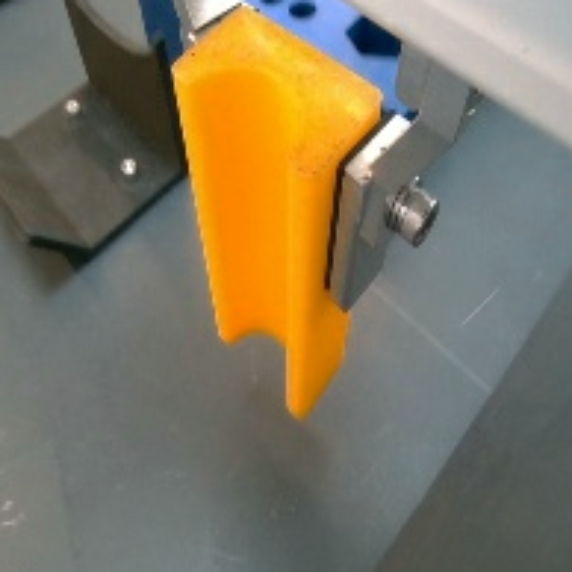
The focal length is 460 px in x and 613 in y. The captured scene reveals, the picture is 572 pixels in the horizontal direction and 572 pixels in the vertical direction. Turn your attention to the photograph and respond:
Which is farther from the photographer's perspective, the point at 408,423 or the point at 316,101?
the point at 408,423

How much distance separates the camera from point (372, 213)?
0.109 m

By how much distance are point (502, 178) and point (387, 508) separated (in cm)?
18.1

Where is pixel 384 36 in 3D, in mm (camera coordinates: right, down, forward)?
(65, -123, 308)

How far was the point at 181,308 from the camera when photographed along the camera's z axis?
0.257 m

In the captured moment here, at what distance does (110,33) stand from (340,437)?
23.3 centimetres

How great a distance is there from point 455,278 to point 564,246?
67mm

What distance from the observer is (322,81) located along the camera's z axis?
0.387 ft

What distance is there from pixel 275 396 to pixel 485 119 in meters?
0.213

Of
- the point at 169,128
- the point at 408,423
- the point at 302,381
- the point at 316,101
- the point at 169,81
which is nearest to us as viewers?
the point at 316,101

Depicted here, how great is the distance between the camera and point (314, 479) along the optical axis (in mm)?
209

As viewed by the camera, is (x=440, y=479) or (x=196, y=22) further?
(x=440, y=479)

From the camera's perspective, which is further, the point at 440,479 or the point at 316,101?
the point at 440,479

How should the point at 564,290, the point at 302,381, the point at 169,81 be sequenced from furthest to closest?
the point at 169,81 → the point at 564,290 → the point at 302,381

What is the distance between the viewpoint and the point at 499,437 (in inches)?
7.60

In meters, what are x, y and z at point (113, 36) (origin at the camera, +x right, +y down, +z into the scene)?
(-0.109, -0.118, 0.286)

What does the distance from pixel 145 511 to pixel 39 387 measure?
0.270 ft

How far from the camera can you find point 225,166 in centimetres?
13.9

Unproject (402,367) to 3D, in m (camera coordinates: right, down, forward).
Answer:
(0.059, 0.031, 0.235)

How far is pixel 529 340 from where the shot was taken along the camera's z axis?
229mm

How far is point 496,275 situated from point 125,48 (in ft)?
0.786

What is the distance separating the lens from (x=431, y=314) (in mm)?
250

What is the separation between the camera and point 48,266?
275 mm
